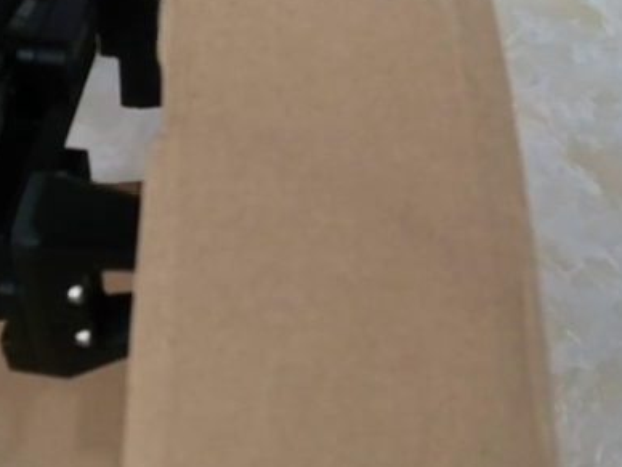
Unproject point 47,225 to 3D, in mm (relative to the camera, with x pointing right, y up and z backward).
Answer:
(-58, 2, -173)

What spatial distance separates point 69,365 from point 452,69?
13.6 centimetres

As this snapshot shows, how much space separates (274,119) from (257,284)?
27mm

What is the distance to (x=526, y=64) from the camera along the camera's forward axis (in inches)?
13.49

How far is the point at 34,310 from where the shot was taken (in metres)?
0.190

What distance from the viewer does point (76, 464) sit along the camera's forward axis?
0.303m

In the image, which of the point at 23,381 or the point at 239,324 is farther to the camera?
the point at 23,381

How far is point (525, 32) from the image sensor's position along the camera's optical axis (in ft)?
1.147

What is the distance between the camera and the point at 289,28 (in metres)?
0.133

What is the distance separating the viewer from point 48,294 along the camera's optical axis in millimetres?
186

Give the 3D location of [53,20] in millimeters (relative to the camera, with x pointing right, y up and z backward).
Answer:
(-69, 58, -210)

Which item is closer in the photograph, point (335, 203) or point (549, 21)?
point (335, 203)

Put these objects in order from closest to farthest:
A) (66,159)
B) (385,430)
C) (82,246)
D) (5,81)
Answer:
(385,430), (82,246), (5,81), (66,159)

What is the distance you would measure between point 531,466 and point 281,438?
0.106 feet

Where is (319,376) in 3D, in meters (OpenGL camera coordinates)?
(0.001, -0.019, -0.107)

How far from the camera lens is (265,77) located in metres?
0.128

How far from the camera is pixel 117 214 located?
0.184 m

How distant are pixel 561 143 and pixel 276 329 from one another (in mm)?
243

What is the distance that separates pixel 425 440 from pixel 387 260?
0.083 feet

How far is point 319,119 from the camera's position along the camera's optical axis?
125 millimetres

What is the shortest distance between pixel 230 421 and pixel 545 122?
0.846 ft

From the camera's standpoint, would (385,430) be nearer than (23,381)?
Yes

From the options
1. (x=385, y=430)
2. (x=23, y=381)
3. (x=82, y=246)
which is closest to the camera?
(x=385, y=430)
